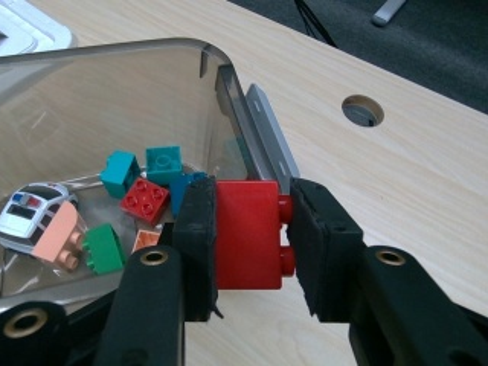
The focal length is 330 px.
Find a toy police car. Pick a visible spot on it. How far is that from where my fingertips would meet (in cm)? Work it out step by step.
Where the fingertips would meet: pixel (251, 202), depth ≈ 11.2 cm
Toy police car: pixel (34, 203), depth ≈ 25.6 cm
Forward = object depth − fingertip depth = 25.6 − 11.2 = 14.4 cm
Right of the fingertips ≈ -15.7 cm
Down from the fingertips ≈ 1.0 cm
Straight-line distance = √(forward² + right² + down²) = √(14.4² + (-15.7)² + 1.0²) = 21.3 cm
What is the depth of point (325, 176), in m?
0.339
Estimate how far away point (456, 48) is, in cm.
147.4
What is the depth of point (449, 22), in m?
1.565
